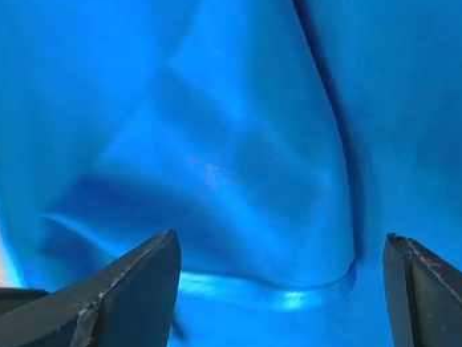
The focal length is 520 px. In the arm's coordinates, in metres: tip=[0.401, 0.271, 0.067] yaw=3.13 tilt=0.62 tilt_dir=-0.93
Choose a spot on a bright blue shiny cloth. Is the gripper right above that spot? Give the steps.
Bright blue shiny cloth: at (294, 71)
Where the gripper would land: (326, 198)
Error right in the picture ≈ -0.012 m
Error up in the picture ≈ 0.042 m
Picture right, in the arm's axes = (cos(yaw), sin(yaw)) = (cos(3.13), sin(3.13)) = (-1.000, 0.012)
Picture up, in the arm's axes = (-sin(yaw), cos(yaw)) = (-0.012, -1.000)
Move = error right × picture right + error up × picture up = -0.012 × (-1.000, 0.012) + 0.042 × (-0.012, -1.000) = (0.011, -0.042) m
Goal = tip + move = (0.401, 0.271) + (0.011, -0.042) = (0.412, 0.229) m
Length of the move = √(0.011² + (-0.042)²) = 0.043 m
Lined up (within 0.02 m)? 0.043 ≥ 0.02, so no
